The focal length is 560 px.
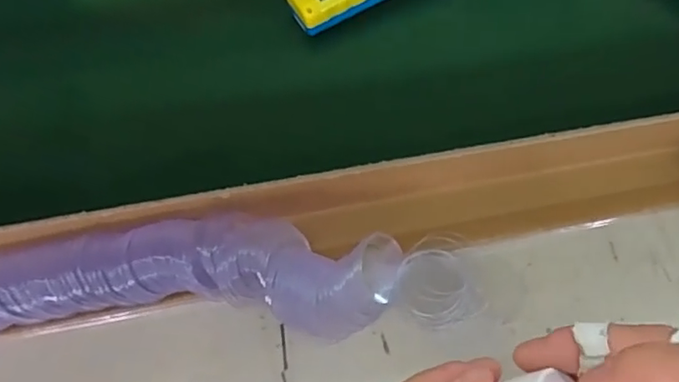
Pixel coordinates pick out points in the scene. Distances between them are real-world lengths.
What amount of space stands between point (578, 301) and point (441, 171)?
0.123 metres

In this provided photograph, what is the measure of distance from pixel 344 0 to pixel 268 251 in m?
0.240

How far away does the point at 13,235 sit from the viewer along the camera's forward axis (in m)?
0.355

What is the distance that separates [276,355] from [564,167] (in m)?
0.224

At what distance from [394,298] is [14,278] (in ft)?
0.735

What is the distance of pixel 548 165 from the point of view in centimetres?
36.8

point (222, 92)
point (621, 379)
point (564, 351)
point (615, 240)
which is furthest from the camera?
point (222, 92)

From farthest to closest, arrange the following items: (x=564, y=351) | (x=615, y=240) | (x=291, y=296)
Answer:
1. (x=615, y=240)
2. (x=291, y=296)
3. (x=564, y=351)

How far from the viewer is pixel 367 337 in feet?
1.167

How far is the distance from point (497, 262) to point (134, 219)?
230 millimetres

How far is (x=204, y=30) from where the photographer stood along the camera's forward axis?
622 mm

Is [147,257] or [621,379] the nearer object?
[621,379]

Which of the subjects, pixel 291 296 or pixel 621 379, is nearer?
pixel 621 379

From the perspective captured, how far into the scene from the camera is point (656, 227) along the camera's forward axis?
1.213 ft

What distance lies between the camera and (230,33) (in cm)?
63.1

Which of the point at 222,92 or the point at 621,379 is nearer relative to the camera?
the point at 621,379

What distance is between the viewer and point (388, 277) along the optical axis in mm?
365

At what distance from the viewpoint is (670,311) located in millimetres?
347

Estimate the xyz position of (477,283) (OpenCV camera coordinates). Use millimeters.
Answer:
(90, 60, 359)

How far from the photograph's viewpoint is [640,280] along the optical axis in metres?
0.358

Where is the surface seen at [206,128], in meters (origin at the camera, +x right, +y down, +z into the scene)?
(-0.152, -0.073, 0.670)

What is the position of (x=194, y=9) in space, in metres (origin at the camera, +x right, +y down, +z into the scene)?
(-0.150, -0.191, 0.607)

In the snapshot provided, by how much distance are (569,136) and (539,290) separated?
10.4 centimetres
